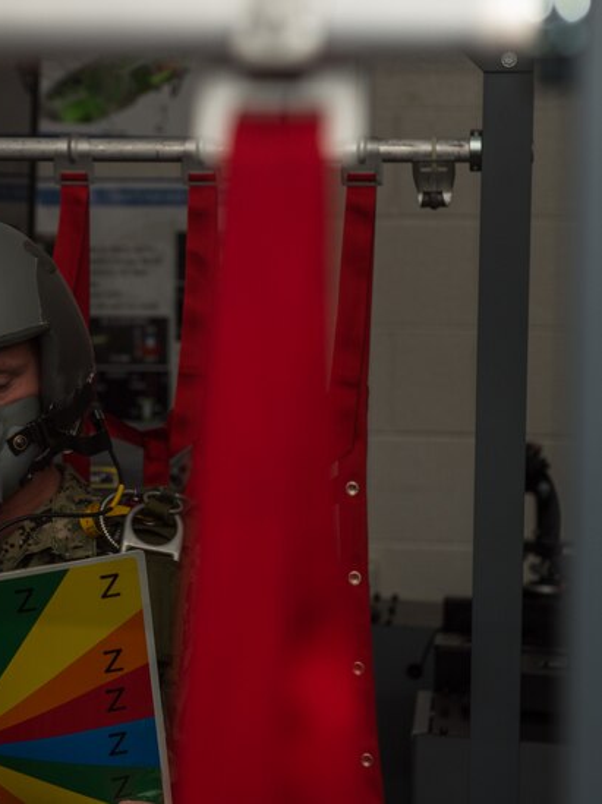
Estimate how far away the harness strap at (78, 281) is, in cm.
345.9
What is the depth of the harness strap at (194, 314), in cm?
339.6
